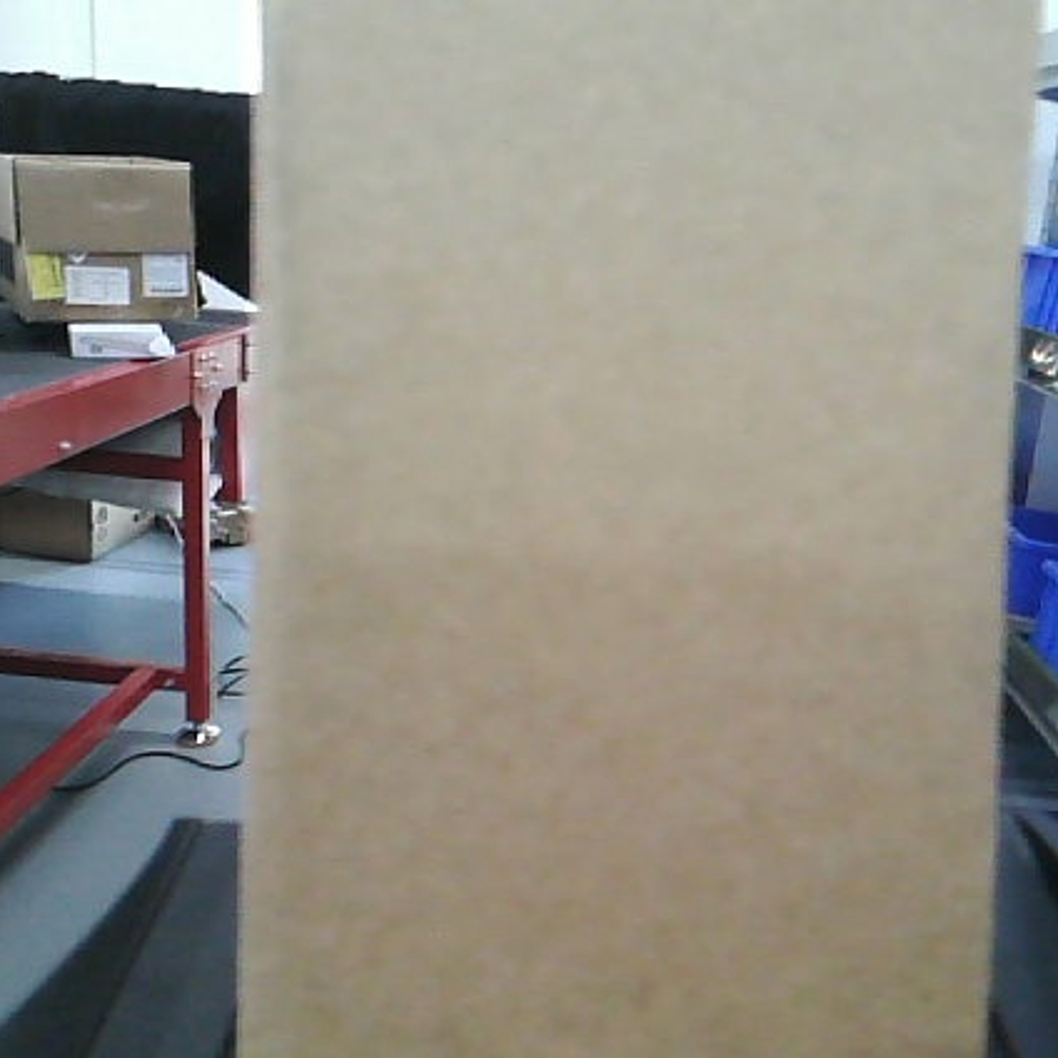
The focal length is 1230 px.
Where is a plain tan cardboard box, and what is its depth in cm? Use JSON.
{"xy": [640, 575], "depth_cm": 7.9}
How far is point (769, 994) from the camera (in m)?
0.081
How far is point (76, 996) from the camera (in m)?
0.082
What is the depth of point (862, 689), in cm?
7.9
